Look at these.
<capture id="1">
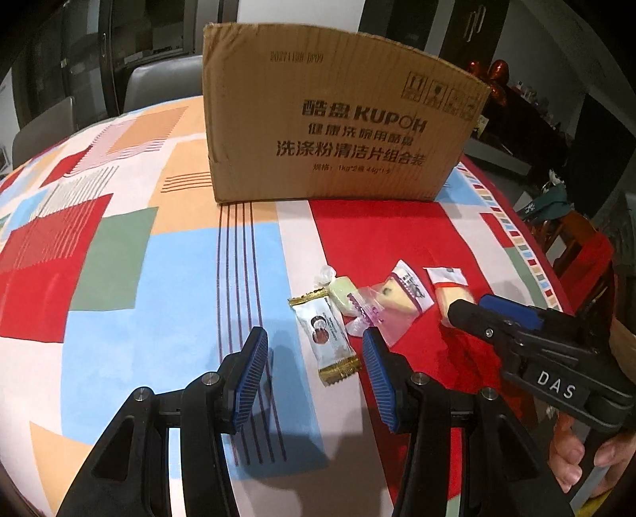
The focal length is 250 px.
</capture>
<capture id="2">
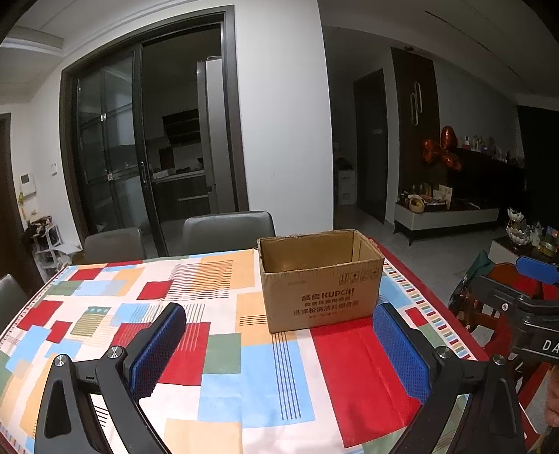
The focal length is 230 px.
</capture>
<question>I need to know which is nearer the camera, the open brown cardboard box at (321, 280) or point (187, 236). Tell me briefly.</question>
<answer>The open brown cardboard box at (321, 280) is nearer.</answer>
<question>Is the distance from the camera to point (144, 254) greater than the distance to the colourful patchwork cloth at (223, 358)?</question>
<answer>Yes.</answer>
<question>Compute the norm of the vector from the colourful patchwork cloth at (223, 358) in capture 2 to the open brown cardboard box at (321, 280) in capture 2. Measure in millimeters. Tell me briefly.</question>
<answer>Roughly 239 millimeters.</answer>
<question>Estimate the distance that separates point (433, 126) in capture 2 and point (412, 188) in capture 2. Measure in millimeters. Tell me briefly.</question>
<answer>Straight line: 863 millimeters.</answer>
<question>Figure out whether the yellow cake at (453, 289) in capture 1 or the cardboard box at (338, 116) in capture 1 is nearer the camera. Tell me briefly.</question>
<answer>The nearer one is the cardboard box.</answer>
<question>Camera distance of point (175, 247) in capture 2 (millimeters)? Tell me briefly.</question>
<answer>I'd say 2570 millimeters.</answer>
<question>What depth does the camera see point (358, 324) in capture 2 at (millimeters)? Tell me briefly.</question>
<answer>It's roughly 431 millimeters from the lens.</answer>
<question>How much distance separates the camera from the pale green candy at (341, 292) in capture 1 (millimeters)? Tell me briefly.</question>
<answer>The camera is 156 millimeters from the pale green candy at (341, 292) in capture 1.</answer>
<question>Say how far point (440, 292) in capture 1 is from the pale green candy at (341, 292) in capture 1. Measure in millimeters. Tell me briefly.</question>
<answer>Roughly 83 millimeters.</answer>
